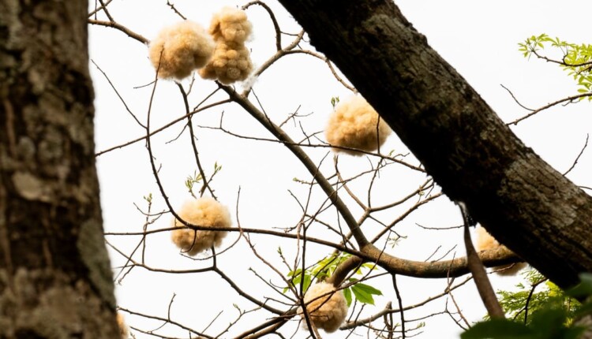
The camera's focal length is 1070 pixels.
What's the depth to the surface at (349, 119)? I'd estimate 226 centimeters.
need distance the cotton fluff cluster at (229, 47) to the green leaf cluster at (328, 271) Close to 57 centimeters.
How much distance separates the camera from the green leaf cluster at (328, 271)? That's 246 centimeters.
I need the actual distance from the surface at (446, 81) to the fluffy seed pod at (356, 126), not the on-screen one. Around 67 centimeters, point to point.
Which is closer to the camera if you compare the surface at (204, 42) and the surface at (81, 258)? The surface at (81, 258) is closer.
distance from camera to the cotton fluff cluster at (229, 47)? Its depth is about 230 centimeters.
